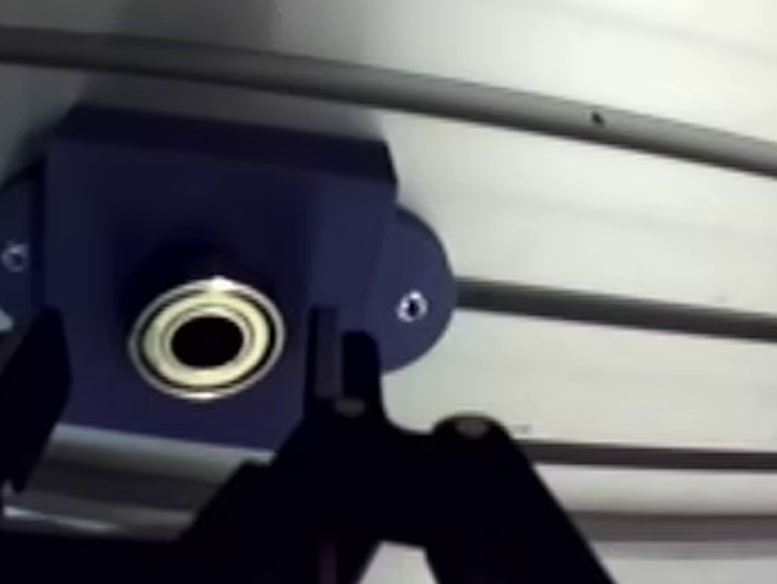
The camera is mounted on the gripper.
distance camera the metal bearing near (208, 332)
187 mm.
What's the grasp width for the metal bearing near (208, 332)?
34 mm.
